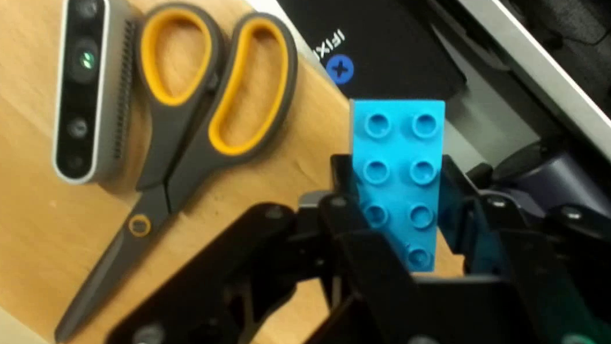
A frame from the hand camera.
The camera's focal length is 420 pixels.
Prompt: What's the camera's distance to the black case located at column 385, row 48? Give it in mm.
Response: 342

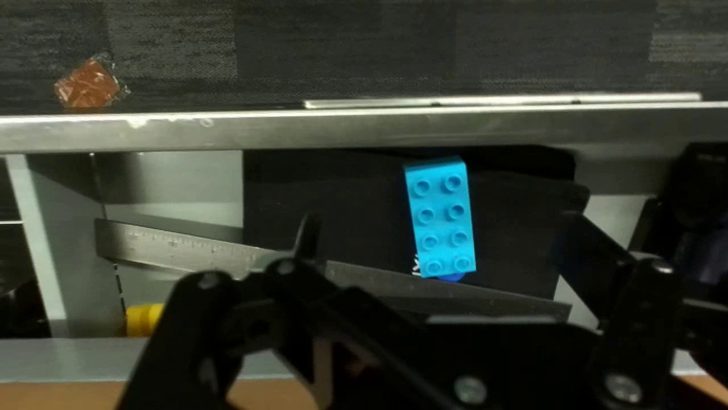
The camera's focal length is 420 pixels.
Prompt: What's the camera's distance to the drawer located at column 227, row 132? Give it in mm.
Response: 202

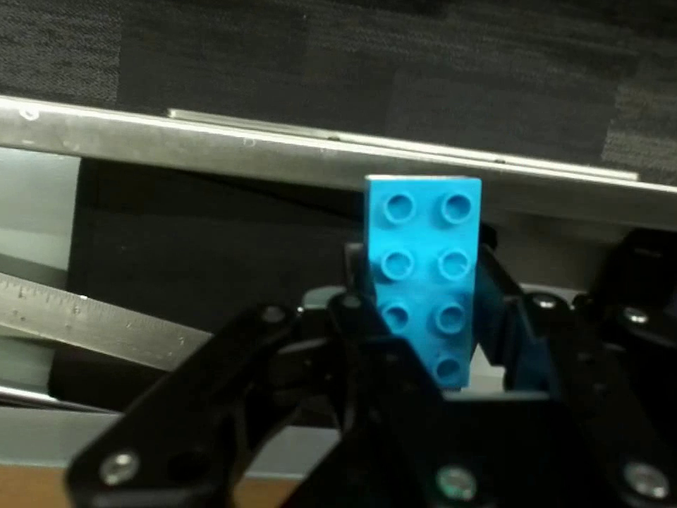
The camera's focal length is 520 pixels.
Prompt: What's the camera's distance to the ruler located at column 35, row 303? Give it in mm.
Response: 261

